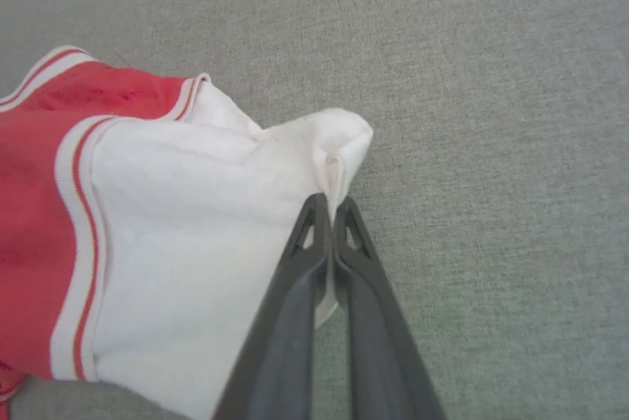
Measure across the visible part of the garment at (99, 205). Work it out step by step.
True size ≈ 13.3 cm
Edges: (63, 379), (128, 69)
Apparent size = √((128 - 63)² + (379 - 69)²) = 317 px
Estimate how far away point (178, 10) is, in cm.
20.9
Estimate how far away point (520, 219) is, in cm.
12.1
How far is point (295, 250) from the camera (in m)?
0.079
